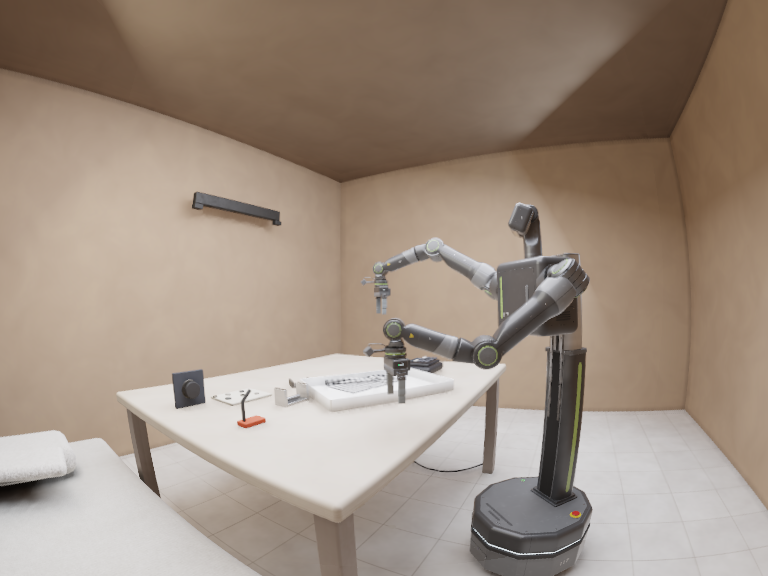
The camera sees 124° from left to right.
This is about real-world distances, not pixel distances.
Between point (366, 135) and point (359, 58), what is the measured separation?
115.7 centimetres

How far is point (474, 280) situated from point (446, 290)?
7.344 feet

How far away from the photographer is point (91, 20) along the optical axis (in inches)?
41.76

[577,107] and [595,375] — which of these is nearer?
[577,107]

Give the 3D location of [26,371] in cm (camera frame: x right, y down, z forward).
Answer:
(-223.6, 52.2, 136.9)

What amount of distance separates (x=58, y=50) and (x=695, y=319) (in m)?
5.21

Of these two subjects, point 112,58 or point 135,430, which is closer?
point 135,430

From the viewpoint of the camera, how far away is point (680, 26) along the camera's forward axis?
1132mm

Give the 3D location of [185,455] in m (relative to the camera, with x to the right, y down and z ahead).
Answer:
(-1.454, 1.227, 2.121)

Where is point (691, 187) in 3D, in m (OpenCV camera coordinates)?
(2.669, -0.872, 2.181)

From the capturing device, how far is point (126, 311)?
2.08m

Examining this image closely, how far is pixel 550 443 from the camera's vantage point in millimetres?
1238

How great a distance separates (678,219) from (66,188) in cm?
497.6

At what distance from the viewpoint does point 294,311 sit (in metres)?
3.65

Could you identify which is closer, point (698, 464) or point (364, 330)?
point (698, 464)

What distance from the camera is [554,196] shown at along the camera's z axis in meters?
3.14

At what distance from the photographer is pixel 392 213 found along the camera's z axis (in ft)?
13.24

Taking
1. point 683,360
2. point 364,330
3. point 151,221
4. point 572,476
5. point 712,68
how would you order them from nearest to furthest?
point 572,476 < point 712,68 < point 151,221 < point 683,360 < point 364,330

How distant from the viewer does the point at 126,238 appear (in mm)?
2084

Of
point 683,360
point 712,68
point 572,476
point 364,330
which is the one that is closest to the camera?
point 572,476

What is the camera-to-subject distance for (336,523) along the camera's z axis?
64.2cm

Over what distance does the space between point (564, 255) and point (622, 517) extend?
1369mm

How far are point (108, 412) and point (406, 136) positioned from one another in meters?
3.38
